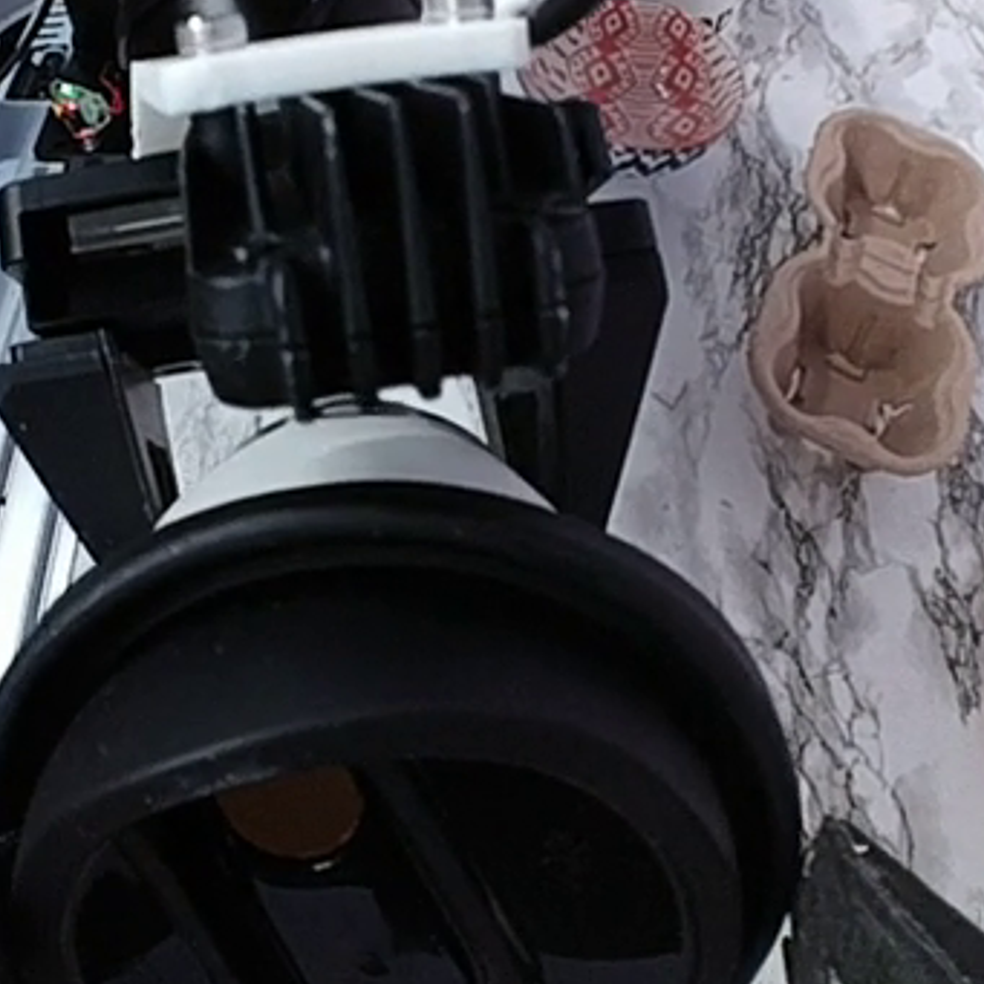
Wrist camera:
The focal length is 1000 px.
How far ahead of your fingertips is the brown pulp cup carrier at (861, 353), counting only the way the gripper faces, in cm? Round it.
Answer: 34cm.
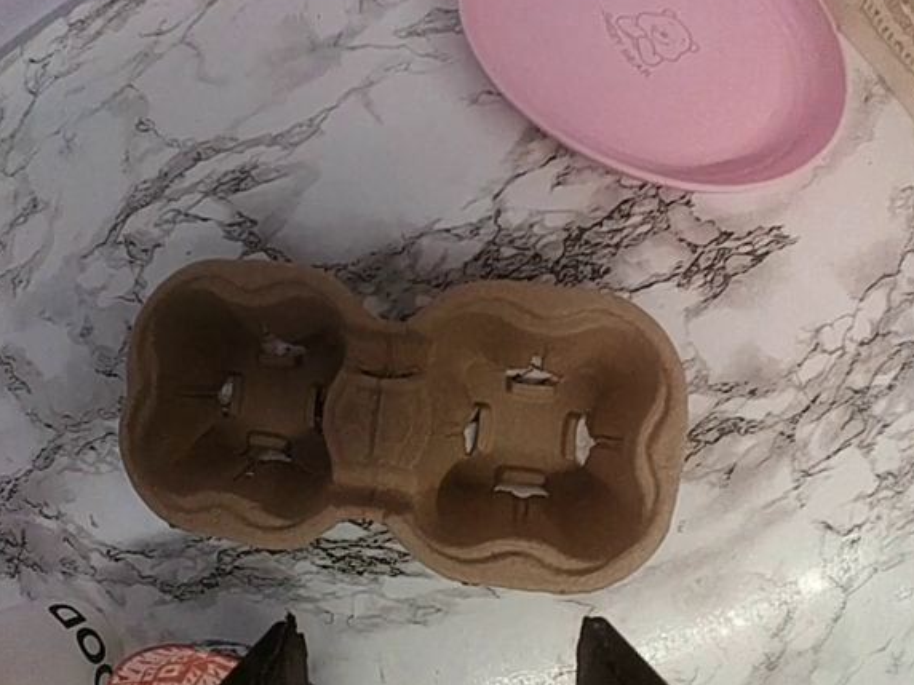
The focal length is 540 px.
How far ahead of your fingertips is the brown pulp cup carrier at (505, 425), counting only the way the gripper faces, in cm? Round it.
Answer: 13cm.
